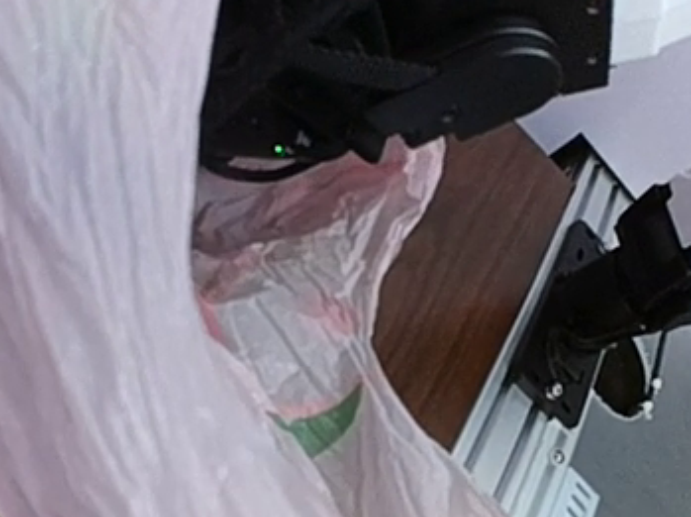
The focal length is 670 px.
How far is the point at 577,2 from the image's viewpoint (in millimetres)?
159

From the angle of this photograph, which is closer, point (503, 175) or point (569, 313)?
point (569, 313)

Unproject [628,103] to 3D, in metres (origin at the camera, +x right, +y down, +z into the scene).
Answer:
(0.277, -0.155, 0.605)

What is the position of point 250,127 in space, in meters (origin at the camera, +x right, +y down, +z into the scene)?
(-0.028, -0.039, 0.194)

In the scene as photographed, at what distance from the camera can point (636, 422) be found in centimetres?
49.9

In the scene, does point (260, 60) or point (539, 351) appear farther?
point (539, 351)

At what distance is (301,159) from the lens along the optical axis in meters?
0.207

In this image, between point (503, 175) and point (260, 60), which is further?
point (503, 175)

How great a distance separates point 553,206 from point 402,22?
1.440 ft

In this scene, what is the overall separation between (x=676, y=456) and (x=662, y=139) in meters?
0.307

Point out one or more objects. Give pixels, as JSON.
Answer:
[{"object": "film", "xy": [30, 224]}]

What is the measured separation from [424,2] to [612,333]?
37.2cm

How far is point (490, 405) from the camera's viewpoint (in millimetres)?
422

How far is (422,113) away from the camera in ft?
0.589

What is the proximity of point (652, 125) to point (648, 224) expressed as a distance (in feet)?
0.817

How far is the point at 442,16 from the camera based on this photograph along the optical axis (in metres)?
0.160

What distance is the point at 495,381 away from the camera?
43.4 cm

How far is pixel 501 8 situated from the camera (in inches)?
6.27
